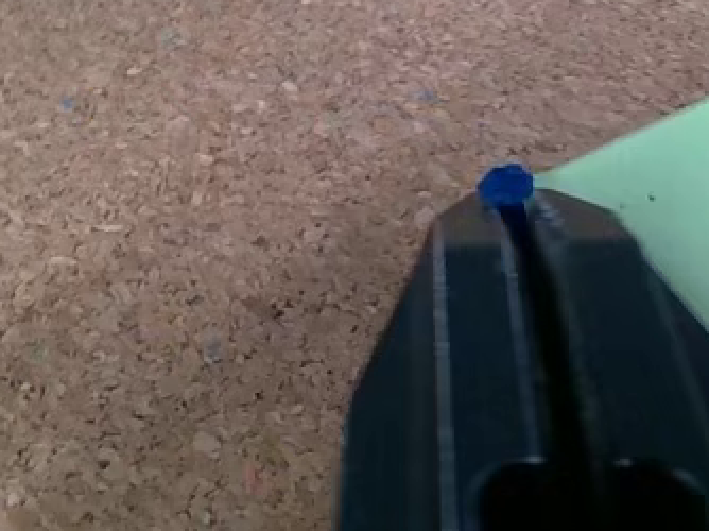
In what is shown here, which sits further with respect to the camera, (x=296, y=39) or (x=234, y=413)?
(x=296, y=39)

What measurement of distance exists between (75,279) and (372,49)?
0.183 ft

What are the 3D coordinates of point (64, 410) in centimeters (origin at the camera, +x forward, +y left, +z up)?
(10.0, 3.3, -1.6)

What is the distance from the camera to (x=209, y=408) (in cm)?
9.8

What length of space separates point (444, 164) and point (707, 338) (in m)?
0.050

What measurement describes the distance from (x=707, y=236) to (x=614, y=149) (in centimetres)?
1.8

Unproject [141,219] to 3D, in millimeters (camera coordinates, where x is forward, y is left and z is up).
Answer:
(115, 28, 6)

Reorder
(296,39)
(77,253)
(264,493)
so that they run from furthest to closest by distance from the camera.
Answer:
(296,39) > (77,253) > (264,493)

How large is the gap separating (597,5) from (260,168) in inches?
2.44

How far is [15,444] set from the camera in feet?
0.323

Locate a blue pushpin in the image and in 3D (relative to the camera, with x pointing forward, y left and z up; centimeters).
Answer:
(504, 190), at (10.1, -1.8, 0.9)

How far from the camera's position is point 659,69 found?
123 millimetres

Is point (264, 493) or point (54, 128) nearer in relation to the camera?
point (264, 493)

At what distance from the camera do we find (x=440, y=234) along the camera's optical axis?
90mm

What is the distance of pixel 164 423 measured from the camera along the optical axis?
9.8cm

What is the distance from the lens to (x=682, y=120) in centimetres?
11.6

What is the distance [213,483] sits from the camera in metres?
0.093

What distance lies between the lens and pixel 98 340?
105 millimetres
